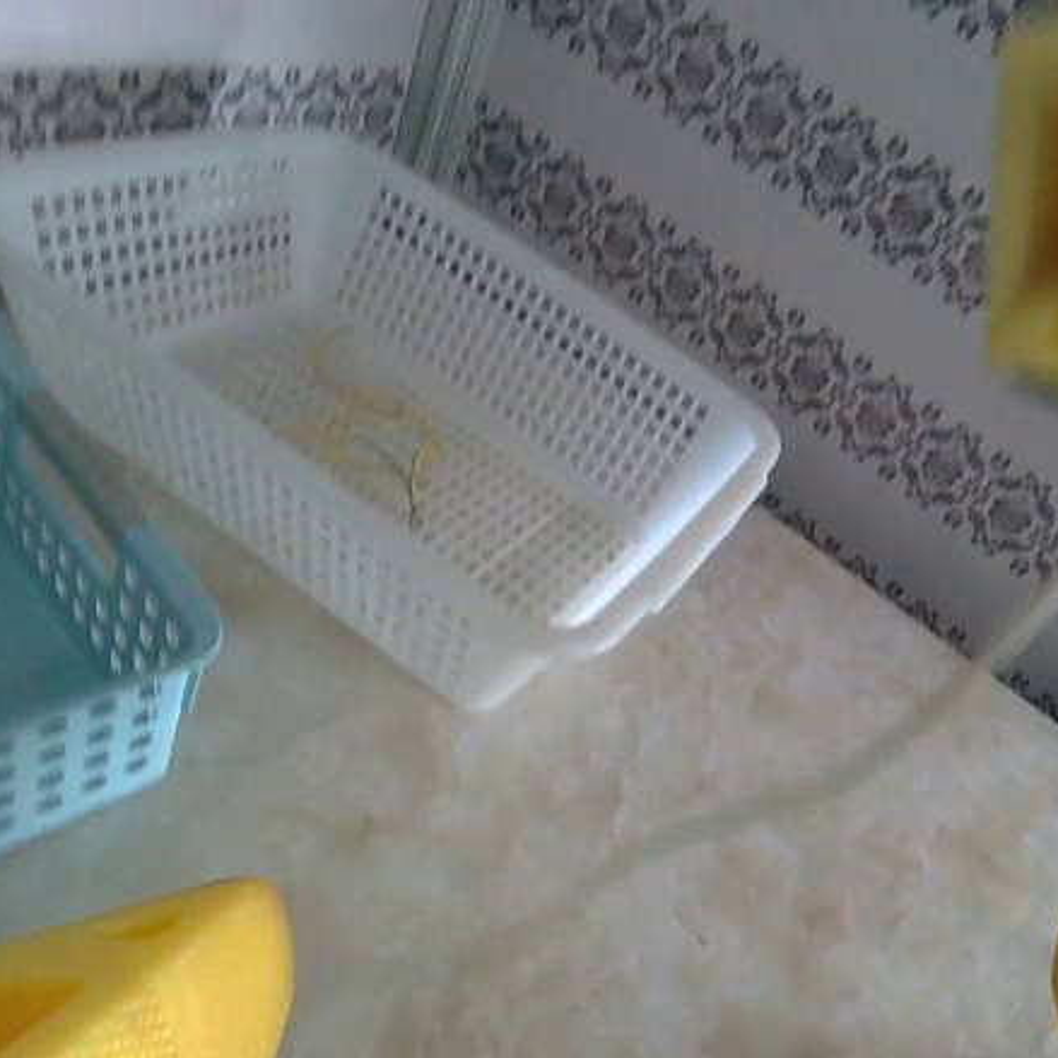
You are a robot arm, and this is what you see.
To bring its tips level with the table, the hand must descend 0.276 m.
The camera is 0.357 m above the table.
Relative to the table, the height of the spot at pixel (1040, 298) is 0.339 m.
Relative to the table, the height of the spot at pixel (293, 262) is 0.035 m.
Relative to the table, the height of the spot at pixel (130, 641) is 0.044 m.
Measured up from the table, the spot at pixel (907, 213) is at 0.202 m.
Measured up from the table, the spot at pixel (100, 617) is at 0.035 m.
